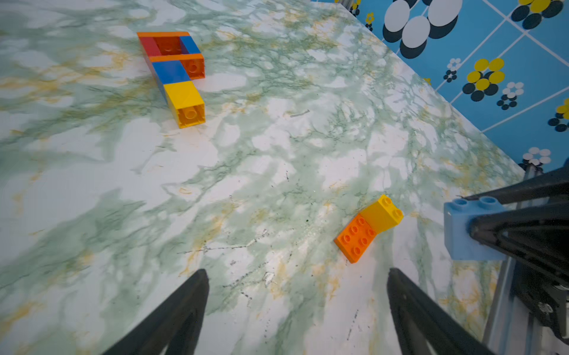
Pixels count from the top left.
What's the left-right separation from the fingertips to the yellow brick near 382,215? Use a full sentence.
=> Measured left/right from the fingertips, the yellow brick near 382,215 sits 0.103m right.
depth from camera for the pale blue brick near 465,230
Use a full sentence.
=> The pale blue brick near 465,230 lies at roughly 0.144m from the camera.
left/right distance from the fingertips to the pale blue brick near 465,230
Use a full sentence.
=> In the left-right direction, the pale blue brick near 465,230 is displaced from the claw by 0.124m right.
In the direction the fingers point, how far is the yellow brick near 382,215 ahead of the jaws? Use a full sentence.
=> Only counting the approach direction, the yellow brick near 382,215 is forward of the fingertip plane by 0.120m.
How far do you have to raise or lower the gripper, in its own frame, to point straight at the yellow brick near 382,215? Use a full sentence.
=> The up/down offset of the yellow brick near 382,215 from the tool axis, in the gripper frame, is 0.064m down.
